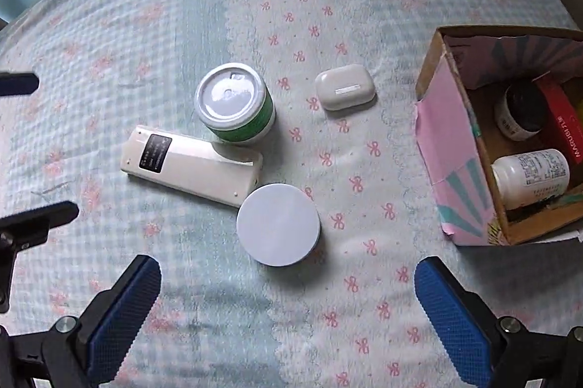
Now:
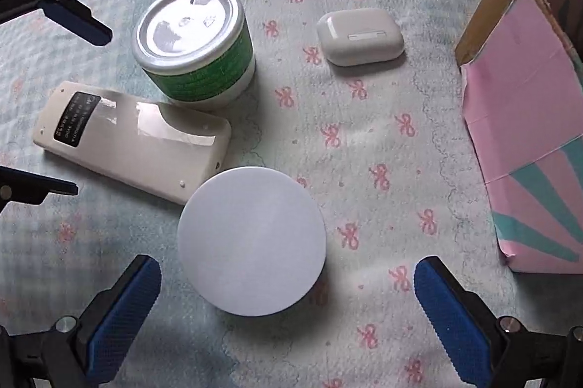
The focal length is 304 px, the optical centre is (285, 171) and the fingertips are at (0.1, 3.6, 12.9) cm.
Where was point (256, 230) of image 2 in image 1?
[279, 221]
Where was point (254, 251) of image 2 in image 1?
[278, 233]
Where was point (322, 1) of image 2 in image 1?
[319, 59]
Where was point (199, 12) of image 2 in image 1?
[236, 86]
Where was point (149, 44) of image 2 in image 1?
[206, 108]
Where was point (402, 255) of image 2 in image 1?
[372, 232]
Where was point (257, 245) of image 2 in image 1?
[279, 230]
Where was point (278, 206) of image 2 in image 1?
[291, 206]
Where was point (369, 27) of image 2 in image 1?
[349, 82]
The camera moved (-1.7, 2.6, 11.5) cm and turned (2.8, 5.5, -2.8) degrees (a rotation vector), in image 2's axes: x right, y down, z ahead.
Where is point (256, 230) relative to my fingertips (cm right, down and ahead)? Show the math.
Match in image 1: (279, 221)
Lens distortion: small
With the camera's turn undone = (279, 221) rotated by (-2.8, -5.5, 2.8) degrees = (247, 236)
Disparity in x = 247 - 256 = -9 px, too small to triangulate
Estimated depth ≈ 14.9 cm
Right of the camera = (x - centre x) · depth / focal length = (256 - 285) · 14.9 / 304 = -1.4 cm
Down from the camera = (y - centre y) · depth / focal length = (230 - 171) · 14.9 / 304 = 2.9 cm
From the fingertips = (right, down, depth) - fingertips = (-1.4, 2.9, 14.9) - (0.1, 3.6, 12.9) = (-1.5, -0.7, 2.0) cm
Would closing now pinch that exact spot? no
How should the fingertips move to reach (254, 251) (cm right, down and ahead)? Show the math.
Match in image 1: (278, 233)
Lens distortion: small
With the camera's turn undone = (278, 233) rotated by (-2.8, -5.5, 2.8) degrees = (245, 248)
Disparity in x = 245 - 254 = -9 px, too small to triangulate
Estimated depth ≈ 14.6 cm
Right of the camera ≈ -1.5 cm
Down from the camera ≈ 4.0 cm
From the fingertips = (right, down, depth) - fingertips = (-1.5, 4.0, 14.6) - (0.1, 3.6, 12.9) = (-1.6, 0.4, 1.7) cm
Would closing now pinch that exact spot? no
